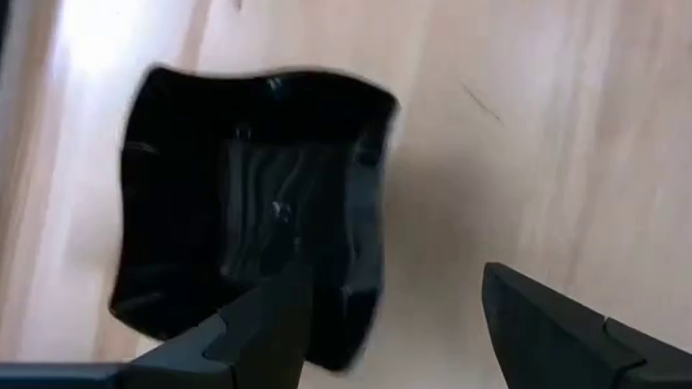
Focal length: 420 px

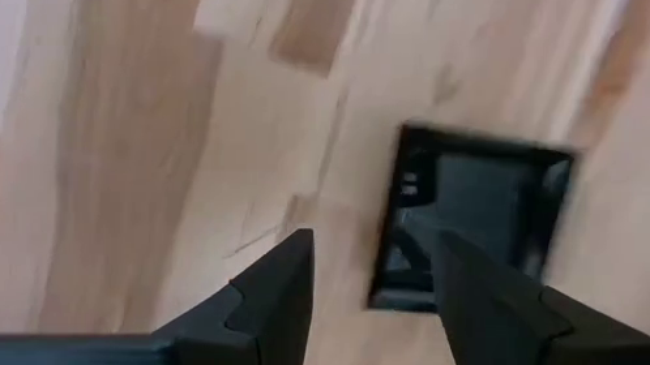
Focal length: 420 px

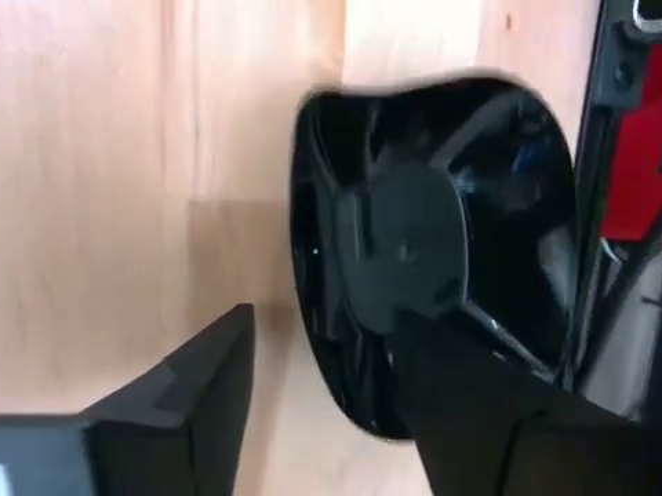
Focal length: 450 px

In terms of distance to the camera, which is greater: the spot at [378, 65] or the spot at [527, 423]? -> spot at [378, 65]
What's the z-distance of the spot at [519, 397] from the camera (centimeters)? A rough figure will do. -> 7
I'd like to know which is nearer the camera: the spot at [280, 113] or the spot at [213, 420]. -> spot at [213, 420]
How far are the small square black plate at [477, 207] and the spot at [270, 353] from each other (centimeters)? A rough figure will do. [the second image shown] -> 11
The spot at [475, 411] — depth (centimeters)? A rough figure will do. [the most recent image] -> 7
